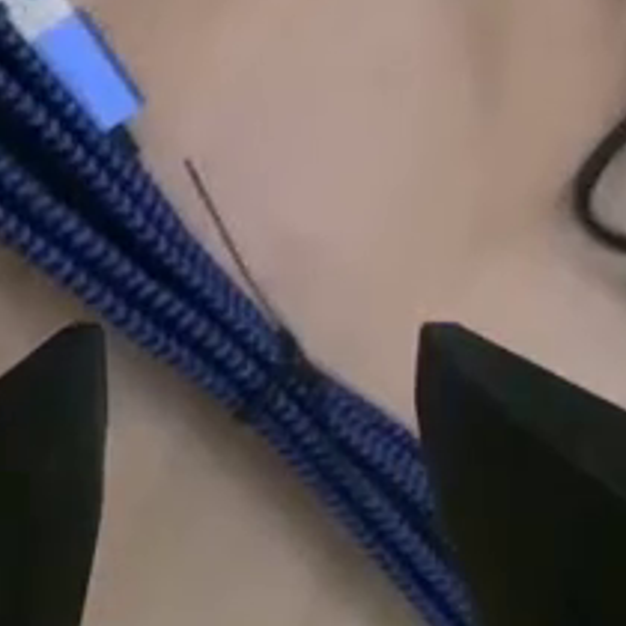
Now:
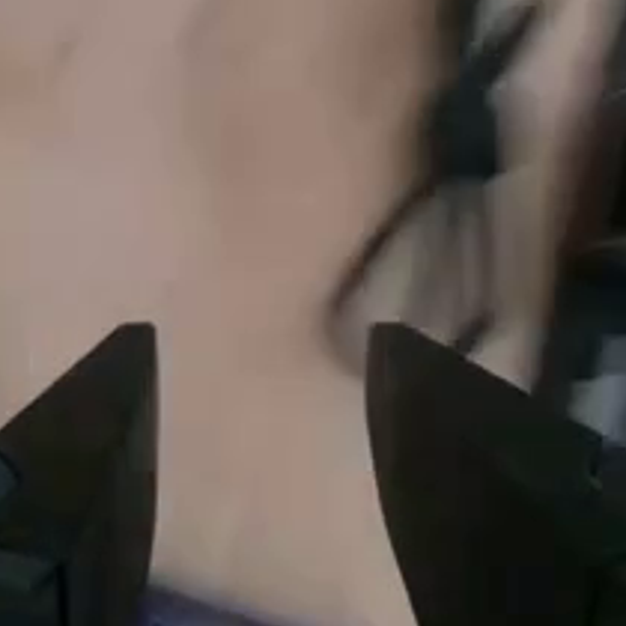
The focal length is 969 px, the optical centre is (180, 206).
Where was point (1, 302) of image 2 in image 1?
[272, 120]
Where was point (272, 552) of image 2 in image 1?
hidden
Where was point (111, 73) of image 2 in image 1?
out of view
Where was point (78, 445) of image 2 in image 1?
on the gripper
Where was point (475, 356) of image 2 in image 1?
out of view
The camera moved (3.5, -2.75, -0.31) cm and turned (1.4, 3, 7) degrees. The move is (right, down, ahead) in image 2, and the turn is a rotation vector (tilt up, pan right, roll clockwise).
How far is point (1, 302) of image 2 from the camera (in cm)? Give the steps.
Match in image 1: (272, 120)
Lens distortion: small
Without the rotation = (272, 120) rotated by (-1.4, -3, -7) degrees = (211, 137)
Shift in x = 211 − 1 = 210 px
Pixels from centre = 211 − 180 = 31 px
Depth = (focal length × move right − pixels from centre × move ahead) / shift = (969 × 3.5 − 31 × (-0.31)) / 210 = (3391.5 − (-9.61)) / 210 = 3401.11 / 210 = 16.2 cm
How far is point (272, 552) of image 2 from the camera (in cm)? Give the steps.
Match in image 1: hidden, so can't triangulate
Estimated depth ≈ 17.7 cm
